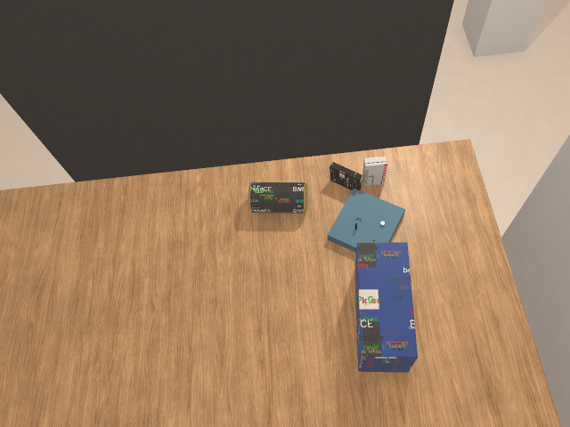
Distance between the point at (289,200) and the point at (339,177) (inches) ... 5.2 inches
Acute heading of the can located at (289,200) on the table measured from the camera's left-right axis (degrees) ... 3°
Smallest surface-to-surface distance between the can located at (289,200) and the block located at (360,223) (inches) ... 2.5 inches
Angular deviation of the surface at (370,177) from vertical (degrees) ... 0°
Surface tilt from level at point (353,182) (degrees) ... 89°
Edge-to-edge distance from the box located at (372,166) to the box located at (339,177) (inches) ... 0.3 inches
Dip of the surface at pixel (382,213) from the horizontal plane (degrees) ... 0°
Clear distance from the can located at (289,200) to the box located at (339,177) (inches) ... 2.3 inches
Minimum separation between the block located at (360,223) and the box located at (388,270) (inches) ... 0.4 inches
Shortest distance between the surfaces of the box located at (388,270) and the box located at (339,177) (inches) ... 7.0 inches
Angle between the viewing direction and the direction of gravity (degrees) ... 29°
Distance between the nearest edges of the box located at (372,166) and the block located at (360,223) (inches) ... 1.1 inches
